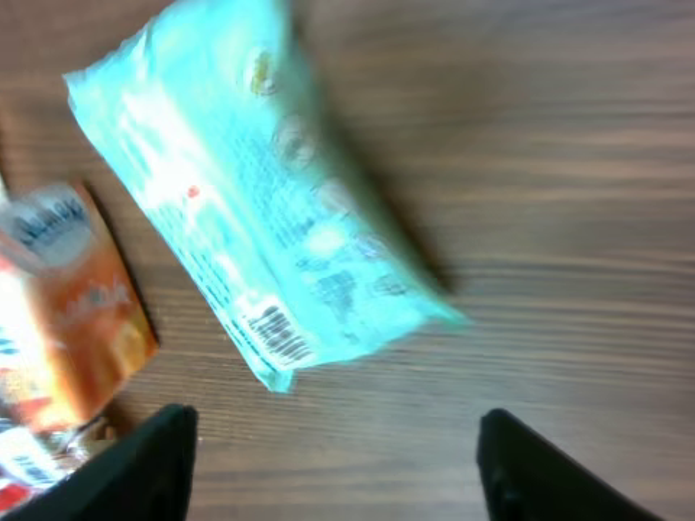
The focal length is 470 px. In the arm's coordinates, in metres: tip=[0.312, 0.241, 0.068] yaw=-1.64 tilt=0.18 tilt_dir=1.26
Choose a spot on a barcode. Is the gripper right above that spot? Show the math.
Barcode: at (284, 345)
Spot straight below the gripper: (371, 307)
Gap right in the image ≈ -0.027 m
Gap up in the image ≈ -0.016 m
Image right, in the arm's axes = (cos(yaw), sin(yaw)) = (cos(-1.64), sin(-1.64)) = (-0.069, -0.998)
Image up, in the arm's axes = (-sin(yaw), cos(yaw)) = (0.998, -0.069)
Move = gap right * image right + gap up * image up = -0.027 * (-0.069, -0.998) + (-0.016) * (0.998, -0.069) = (-0.014, 0.028) m
New position = tip + move = (0.312, 0.241) + (-0.014, 0.028) = (0.298, 0.269) m
Distance to move = sqrt((-0.014)^2 + 0.028^2) = 0.031 m
Lined up (within 0.02 m)? 0.031 >= 0.02, so no
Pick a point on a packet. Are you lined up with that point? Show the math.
Packet: at (28, 269)
Spot straight below the gripper: (371, 307)
Gap right in the image ≈ -0.105 m
Gap up in the image ≈ 0.010 m
Image right, in the arm's axes = (cos(yaw), sin(yaw)) = (cos(-1.64), sin(-1.64)) = (-0.069, -0.998)
Image up, in the arm's axes = (-sin(yaw), cos(yaw)) = (0.998, -0.069)
Move = gap right * image right + gap up * image up = -0.105 * (-0.069, -0.998) + 0.010 * (0.998, -0.069) = (0.017, 0.104) m
New position = tip + move = (0.312, 0.241) + (0.017, 0.104) = (0.329, 0.345) m
Distance to move = sqrt(0.017^2 + 0.104^2) = 0.105 m
Lined up (within 0.02 m)? 0.105 >= 0.02, so no
